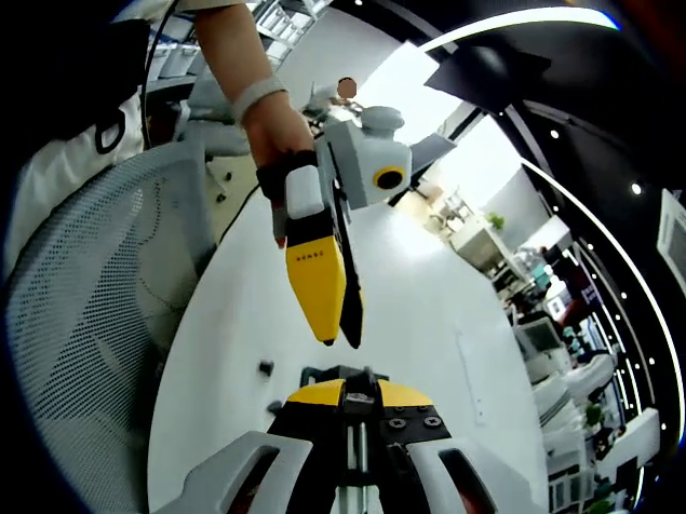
How far would I have to move to get from point <357, 407> to point <422, 251> in a straight line, in centimeters? Number only.
Answer: 73.1
Tell me the distance from the viewpoint to point <274, 452>. I need it in centimeters. Number only.
Answer: 4.7
How far from the camera would you say point <449, 98> is, in centimeters? Number only.
Answer: 305.5
What distance separates point <518, 301> from the camera, in centimeters? Number only.
Answer: 323.8
I'd like to know the distance between point <214, 210> and point <220, 283>. I need it in centimeters. Number only.
Answer: 126.4
Distance of point <357, 407> from camera < 4 cm?
Answer: no
Estimate the distance from the camera to point <422, 251>. I need it in centimeters. Number only.
Answer: 75.6
